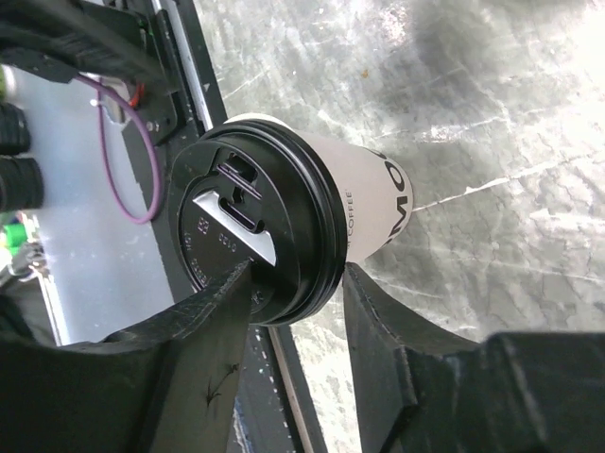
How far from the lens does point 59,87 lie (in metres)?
0.525

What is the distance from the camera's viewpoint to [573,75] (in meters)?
0.174

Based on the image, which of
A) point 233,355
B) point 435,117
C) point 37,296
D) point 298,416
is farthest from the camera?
point 37,296

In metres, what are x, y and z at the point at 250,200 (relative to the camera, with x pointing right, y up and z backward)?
(-0.022, 0.009, -0.143)

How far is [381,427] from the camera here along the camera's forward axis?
0.073 m

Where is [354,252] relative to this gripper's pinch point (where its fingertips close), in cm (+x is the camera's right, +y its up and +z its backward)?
(2.6, 0.6, -2.1)

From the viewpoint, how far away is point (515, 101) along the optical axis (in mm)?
190

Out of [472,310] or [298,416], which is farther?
[298,416]

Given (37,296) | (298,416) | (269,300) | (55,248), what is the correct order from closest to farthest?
(269,300) < (298,416) < (55,248) < (37,296)

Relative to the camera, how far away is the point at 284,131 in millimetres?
144

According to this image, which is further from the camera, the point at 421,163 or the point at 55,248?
the point at 55,248

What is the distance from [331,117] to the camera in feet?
0.853

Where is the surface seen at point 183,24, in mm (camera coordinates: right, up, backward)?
(-119, 190, -348)

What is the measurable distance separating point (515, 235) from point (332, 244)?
0.390 feet

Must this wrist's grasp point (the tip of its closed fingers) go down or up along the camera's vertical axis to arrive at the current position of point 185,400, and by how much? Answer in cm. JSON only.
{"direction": "down", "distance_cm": 1.7}

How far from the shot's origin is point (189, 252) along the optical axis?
17.3cm

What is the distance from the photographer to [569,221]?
0.600 feet

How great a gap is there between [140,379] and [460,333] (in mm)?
209

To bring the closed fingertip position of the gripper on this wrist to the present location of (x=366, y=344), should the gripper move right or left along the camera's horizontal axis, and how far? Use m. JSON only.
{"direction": "right", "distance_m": 0.019}

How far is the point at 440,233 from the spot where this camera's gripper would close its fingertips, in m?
0.113

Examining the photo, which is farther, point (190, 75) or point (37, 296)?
point (37, 296)

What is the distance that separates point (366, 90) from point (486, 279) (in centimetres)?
13.8

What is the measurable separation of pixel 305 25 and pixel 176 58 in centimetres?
15.8

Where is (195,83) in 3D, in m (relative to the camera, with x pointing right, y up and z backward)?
(-0.108, 0.134, -0.351)

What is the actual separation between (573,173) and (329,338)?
0.633 ft

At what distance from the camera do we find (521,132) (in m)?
0.191

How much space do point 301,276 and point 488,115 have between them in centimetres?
14.1
